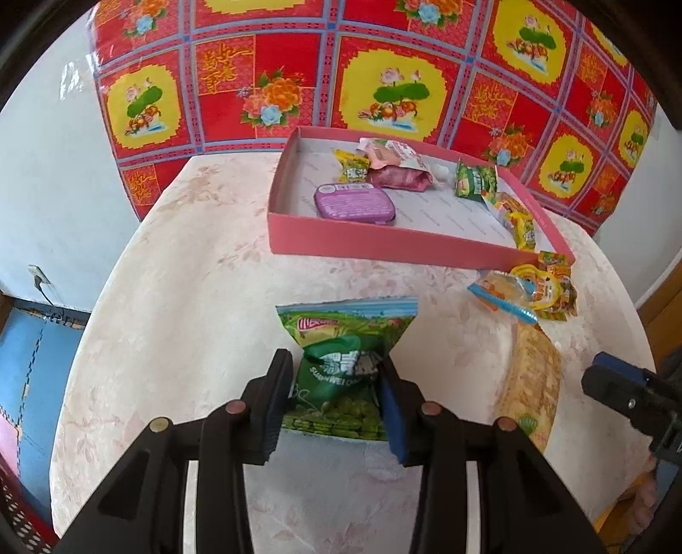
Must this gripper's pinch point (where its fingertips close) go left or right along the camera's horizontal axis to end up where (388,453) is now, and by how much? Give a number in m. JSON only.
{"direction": "right", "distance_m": 0.029}

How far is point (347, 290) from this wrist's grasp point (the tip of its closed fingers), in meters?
0.046

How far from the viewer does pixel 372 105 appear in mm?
228

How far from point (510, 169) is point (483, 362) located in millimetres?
295

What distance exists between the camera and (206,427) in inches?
2.57

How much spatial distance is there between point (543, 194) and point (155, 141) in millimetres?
563

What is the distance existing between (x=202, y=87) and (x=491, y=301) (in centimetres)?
33.1

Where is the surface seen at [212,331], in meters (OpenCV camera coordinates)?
(-0.065, 0.023, 0.132)

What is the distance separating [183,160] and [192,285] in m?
0.223

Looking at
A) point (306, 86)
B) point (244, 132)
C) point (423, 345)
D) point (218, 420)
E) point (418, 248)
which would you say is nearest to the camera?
point (218, 420)

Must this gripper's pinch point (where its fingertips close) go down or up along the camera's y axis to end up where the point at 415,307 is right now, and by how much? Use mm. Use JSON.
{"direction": "up", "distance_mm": 28}

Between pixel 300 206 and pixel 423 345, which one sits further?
pixel 300 206

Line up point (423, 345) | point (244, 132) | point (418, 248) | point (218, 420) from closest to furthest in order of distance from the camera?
point (218, 420) → point (423, 345) → point (418, 248) → point (244, 132)

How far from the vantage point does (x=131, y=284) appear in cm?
14.1

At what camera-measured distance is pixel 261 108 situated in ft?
0.739

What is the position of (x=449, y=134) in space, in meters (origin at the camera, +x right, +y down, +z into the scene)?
(0.142, -0.186, 0.246)

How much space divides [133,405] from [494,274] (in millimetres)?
235

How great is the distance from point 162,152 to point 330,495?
380mm

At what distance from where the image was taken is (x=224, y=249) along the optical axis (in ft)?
0.556

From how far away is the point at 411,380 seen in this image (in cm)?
12.8

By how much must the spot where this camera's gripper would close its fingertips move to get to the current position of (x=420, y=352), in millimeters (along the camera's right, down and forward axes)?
(52, 1, 8)

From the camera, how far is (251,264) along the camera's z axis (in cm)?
16.4

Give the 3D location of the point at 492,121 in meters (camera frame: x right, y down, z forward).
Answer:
(0.198, -0.205, 0.220)

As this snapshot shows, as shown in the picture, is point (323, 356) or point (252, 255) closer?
point (323, 356)

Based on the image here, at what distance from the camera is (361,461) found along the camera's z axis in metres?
0.101

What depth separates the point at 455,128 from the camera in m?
0.238

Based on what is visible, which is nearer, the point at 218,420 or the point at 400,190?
the point at 218,420
